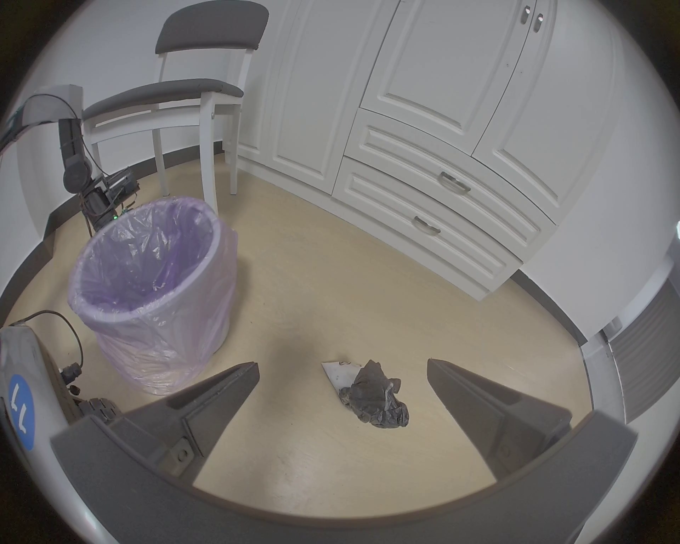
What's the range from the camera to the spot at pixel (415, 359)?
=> It's about 0.437 m away.
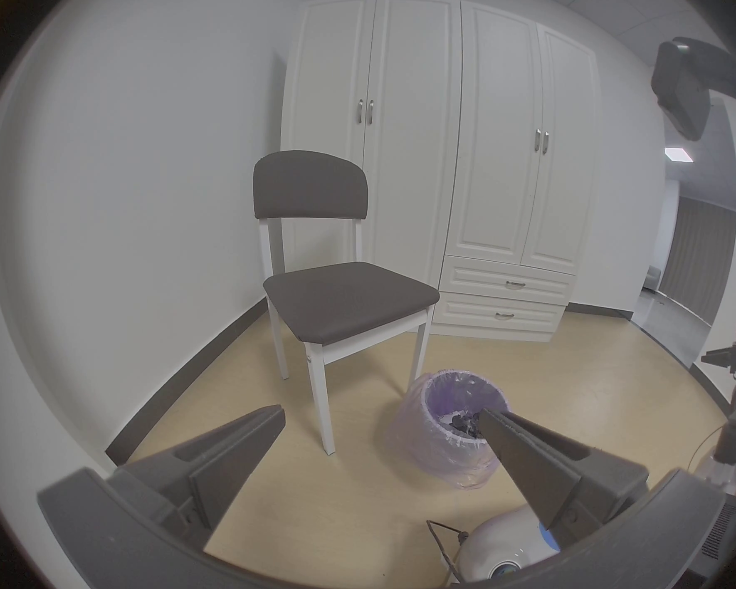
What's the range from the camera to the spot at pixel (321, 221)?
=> It's about 0.975 m away.
